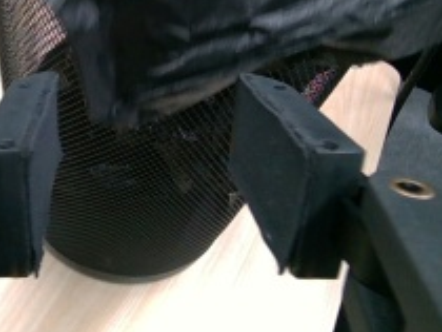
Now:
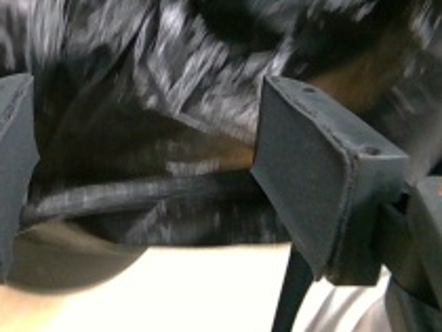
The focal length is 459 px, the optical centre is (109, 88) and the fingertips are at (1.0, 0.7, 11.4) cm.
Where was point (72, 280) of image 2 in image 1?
[138, 268]
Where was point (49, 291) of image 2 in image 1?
[117, 278]
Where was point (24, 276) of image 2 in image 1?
[92, 260]
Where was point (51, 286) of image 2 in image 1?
[119, 273]
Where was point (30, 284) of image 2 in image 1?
[99, 269]
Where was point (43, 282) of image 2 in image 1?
[110, 268]
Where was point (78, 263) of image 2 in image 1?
[144, 255]
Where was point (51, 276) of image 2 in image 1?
[118, 261]
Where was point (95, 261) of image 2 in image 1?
[161, 250]
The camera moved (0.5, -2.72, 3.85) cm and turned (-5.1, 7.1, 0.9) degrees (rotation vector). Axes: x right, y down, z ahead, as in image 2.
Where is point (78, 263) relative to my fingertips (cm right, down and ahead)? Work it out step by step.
Match in image 1: (144, 255)
Lens distortion: small
Corrected for the turn = (144, 255) rotated by (5.1, -7.1, -0.9) degrees = (89, 210)
Parallax in y = 210 - 263 = -53 px
Pixels from centre = 210 - 88 = 122 px
Depth = (focal length × move down - pixels from centre × move ahead) / parallax = (459 × (-2.72) - 122 × 3.85) / (-53) = (-1248.48 - 469.7) / (-53) = -1718.18 / (-53) = 32.4 cm
Right of the camera = (x - centre x) × depth / focal length = (78 - 109) × 32.4 / 459 = -2.2 cm
Down from the camera = (y - centre y) × depth / focal length = (263 - 88) × 32.4 / 459 = 12.4 cm
From the fingertips = (right, down, depth) - fingertips = (-2.2, 12.4, 32.4) - (1.0, 0.7, 11.4) = (-3.2, 11.7, 21.0) cm
Between the fingers? no
